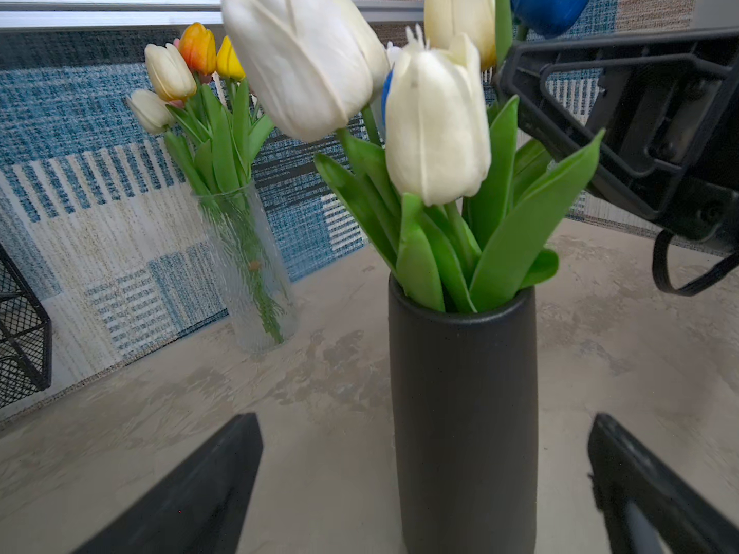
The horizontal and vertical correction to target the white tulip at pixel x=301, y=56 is 1.2 inches left and 3.4 inches up.
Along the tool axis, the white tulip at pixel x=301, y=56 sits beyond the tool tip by 1.7 inches.
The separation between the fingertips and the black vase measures 2.6 inches.
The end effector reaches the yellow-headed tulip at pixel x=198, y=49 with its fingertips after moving 8.7 inches left, 3.5 inches up and 13.2 inches forward.
